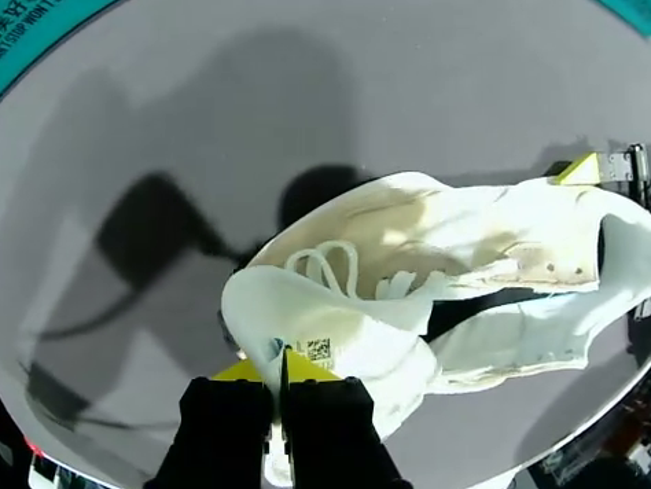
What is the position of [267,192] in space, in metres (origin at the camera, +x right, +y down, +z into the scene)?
(-0.037, -0.033, 0.180)

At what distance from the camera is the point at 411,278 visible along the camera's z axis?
0.163m

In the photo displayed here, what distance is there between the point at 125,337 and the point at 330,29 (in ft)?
0.957

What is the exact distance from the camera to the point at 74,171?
17.1 cm

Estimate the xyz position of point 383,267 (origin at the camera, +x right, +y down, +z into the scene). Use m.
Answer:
(0.034, 0.013, 0.168)

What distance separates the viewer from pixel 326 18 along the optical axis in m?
0.159

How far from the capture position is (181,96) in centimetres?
16.6

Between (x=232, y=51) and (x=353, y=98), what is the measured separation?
9.0 centimetres

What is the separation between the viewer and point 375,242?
167 mm

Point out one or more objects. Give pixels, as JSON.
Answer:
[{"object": "tongue", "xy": [327, 345]}]

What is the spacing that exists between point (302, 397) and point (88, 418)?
0.362 metres

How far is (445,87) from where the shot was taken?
0.554ft

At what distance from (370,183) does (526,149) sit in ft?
0.448

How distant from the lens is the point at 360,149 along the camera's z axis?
176 mm

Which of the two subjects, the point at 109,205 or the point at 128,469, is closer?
the point at 109,205

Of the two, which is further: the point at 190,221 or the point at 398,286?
the point at 190,221

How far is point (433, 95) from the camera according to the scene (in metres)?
0.170
